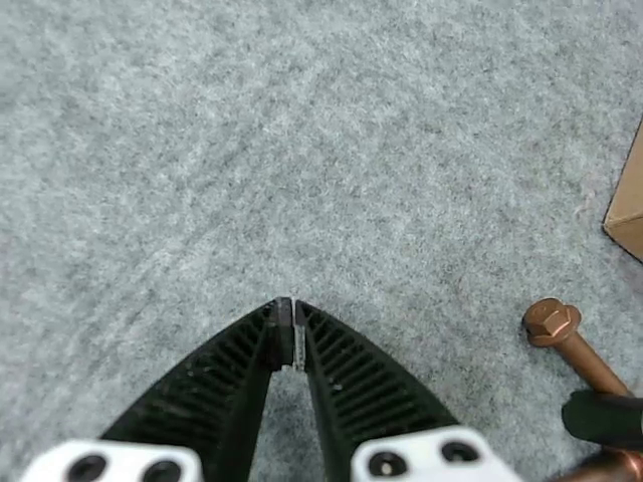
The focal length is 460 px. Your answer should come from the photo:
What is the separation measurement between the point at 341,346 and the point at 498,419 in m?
0.086

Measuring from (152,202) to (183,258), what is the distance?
0.022 meters

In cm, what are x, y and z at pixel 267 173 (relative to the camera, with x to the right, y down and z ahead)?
(-1.5, -2.2, 16.4)

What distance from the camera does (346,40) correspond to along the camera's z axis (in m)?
0.185

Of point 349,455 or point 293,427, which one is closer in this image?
point 349,455

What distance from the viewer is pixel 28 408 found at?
0.132 metres

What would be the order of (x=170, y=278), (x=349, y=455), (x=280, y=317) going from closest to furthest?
(x=349, y=455)
(x=280, y=317)
(x=170, y=278)

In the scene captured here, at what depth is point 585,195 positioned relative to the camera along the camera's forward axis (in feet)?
0.615

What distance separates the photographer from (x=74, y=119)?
156 mm

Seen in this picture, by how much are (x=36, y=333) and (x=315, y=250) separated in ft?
0.298

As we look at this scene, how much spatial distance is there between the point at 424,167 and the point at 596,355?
91 mm

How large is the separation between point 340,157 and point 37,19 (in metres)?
0.119

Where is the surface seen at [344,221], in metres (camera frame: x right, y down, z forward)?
(0.013, -0.005, 0.165)

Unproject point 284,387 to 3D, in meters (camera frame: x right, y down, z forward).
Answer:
(-0.007, 0.050, 0.148)

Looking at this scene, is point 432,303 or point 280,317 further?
point 432,303

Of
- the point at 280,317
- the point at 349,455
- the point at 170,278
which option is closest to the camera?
the point at 349,455

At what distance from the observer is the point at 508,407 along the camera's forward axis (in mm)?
161

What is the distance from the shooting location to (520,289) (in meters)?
0.172

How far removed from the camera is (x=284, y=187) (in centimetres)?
16.4

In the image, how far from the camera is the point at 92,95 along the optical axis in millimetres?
159

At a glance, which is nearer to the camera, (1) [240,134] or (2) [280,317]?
(2) [280,317]

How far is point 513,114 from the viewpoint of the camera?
0.191m

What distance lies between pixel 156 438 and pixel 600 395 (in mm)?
150
